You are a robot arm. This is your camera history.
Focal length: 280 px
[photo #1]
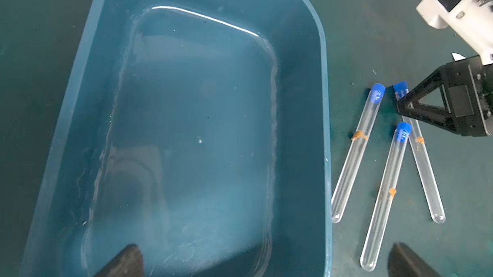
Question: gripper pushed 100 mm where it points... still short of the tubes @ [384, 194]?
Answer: Yes.

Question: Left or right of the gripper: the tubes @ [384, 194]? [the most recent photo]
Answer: Right.

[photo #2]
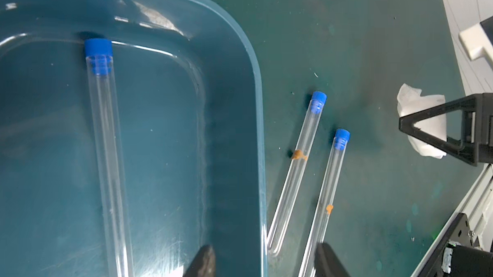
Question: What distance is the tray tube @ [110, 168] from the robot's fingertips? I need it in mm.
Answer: About 134 mm.

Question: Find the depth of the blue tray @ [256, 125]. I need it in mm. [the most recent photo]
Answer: About 177 mm.

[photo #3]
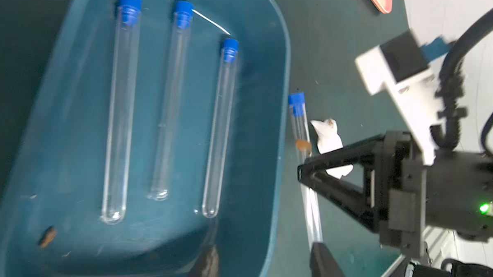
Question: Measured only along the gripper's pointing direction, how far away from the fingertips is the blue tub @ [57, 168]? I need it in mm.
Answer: About 78 mm.

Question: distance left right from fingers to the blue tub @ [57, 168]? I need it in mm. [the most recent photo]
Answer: Left 131 mm.

